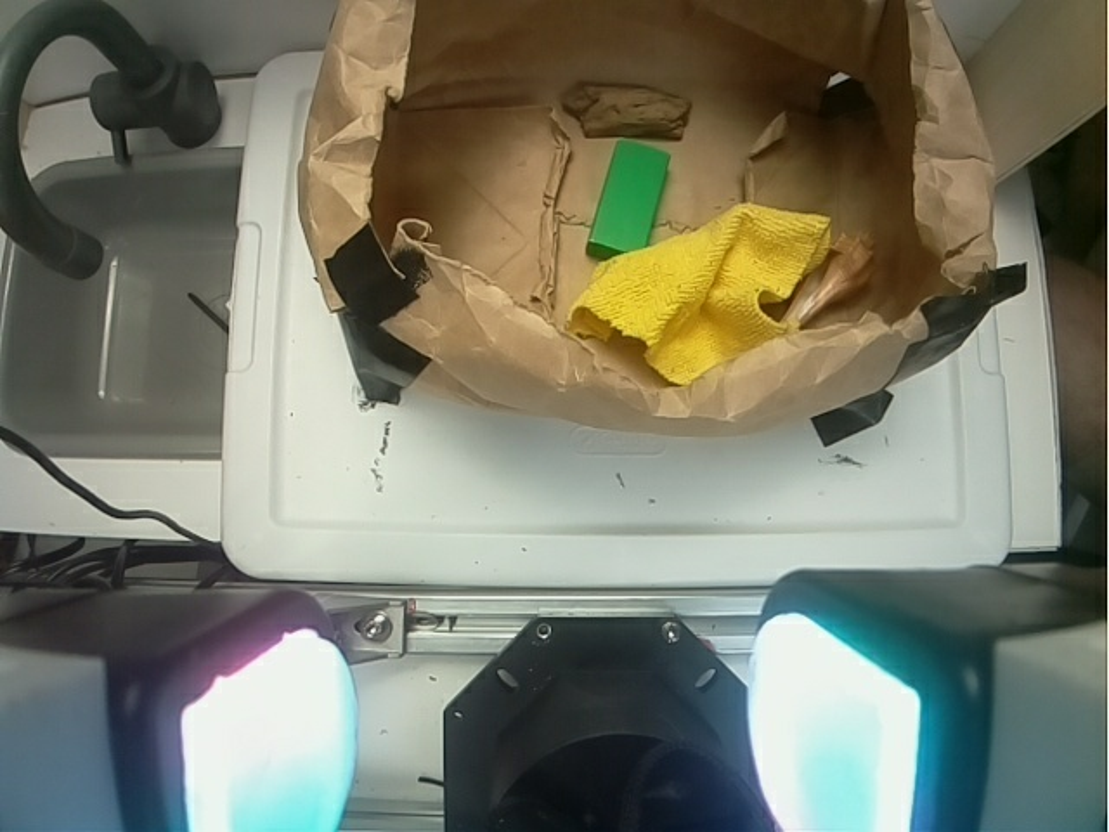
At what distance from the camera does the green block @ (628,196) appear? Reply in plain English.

Roughly 11.4 in.

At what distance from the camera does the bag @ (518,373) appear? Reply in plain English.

Roughly 7.2 in.

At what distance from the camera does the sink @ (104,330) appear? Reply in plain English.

Roughly 12.5 in.

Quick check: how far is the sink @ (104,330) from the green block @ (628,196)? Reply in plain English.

About 12.0 in apart.

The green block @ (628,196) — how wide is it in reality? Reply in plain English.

1.1 in wide.

